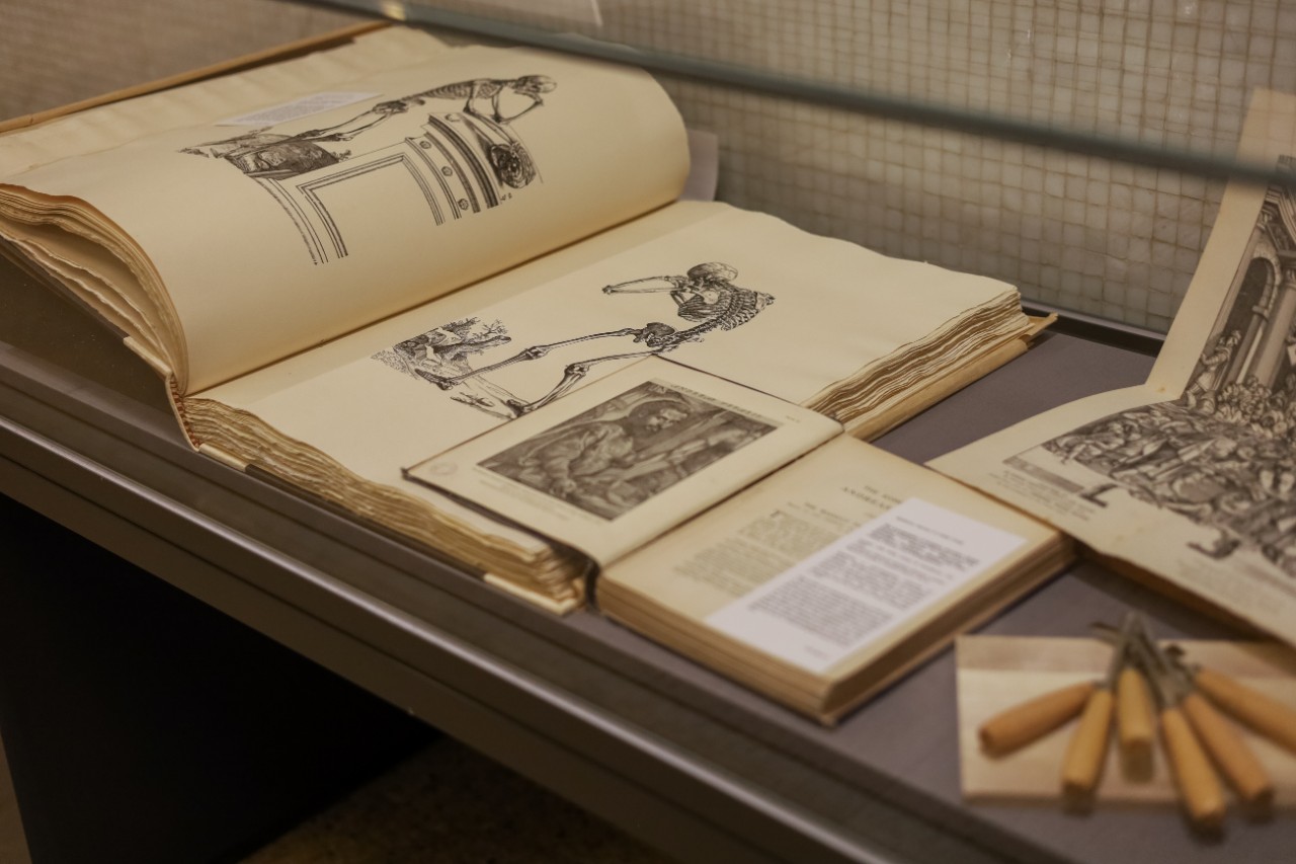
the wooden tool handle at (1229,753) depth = 1.11 metres.
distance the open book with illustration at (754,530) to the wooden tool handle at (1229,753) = 0.32 metres.
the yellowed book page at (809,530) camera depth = 1.28 metres.
